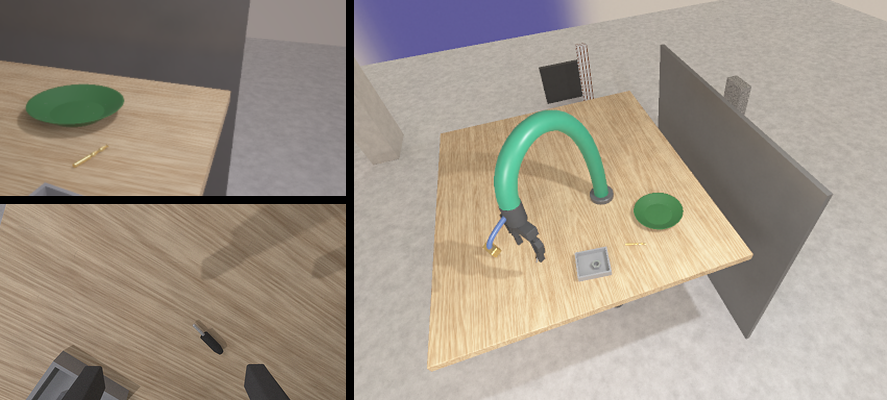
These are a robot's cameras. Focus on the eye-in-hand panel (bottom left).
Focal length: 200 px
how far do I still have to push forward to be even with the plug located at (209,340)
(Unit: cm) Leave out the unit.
9.0
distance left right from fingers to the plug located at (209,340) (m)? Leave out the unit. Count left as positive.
-0.040
